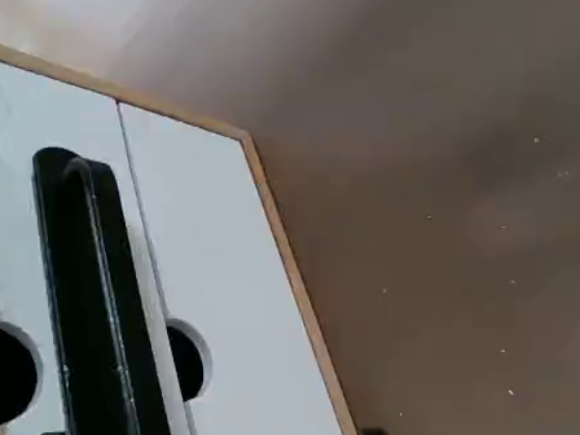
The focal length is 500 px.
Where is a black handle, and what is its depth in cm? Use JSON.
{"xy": [102, 373], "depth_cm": 19.2}
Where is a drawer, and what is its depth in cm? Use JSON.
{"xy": [206, 360], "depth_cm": 24.9}
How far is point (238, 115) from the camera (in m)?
0.40
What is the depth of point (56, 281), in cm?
20.9
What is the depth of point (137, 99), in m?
0.32
